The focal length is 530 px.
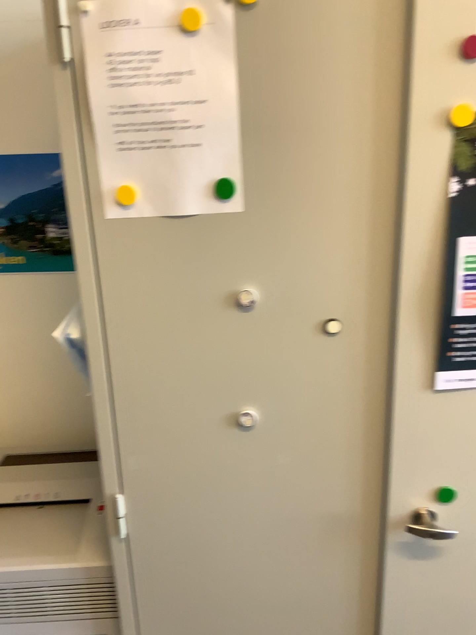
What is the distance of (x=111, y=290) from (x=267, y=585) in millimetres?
632

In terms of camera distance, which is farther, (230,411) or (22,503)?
(22,503)

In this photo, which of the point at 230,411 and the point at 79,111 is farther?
the point at 230,411

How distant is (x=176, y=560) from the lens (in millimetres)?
995

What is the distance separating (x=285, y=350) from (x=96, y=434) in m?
0.37

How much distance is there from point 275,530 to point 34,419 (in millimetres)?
822

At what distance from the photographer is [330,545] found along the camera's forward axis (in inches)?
38.5

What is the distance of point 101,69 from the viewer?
744 millimetres

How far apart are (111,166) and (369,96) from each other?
15.2 inches

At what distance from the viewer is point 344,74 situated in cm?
74

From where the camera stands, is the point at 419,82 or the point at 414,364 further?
the point at 414,364

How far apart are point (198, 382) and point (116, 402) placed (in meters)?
0.15

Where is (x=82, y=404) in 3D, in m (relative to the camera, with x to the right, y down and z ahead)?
(-0.43, 0.26, 1.46)

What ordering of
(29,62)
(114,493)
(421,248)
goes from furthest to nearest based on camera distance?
(29,62), (114,493), (421,248)

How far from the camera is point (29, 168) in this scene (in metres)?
1.28

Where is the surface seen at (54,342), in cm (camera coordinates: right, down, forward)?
(-49, 8, 141)

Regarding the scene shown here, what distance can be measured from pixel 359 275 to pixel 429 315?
12 cm

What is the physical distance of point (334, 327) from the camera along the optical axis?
848 mm

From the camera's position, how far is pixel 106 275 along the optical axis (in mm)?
835

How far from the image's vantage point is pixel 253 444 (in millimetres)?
918

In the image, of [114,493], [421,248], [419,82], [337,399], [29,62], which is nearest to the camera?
[419,82]

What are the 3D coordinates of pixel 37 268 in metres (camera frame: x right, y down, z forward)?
(-0.51, -0.11, 1.35)

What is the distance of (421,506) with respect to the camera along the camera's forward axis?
93 cm
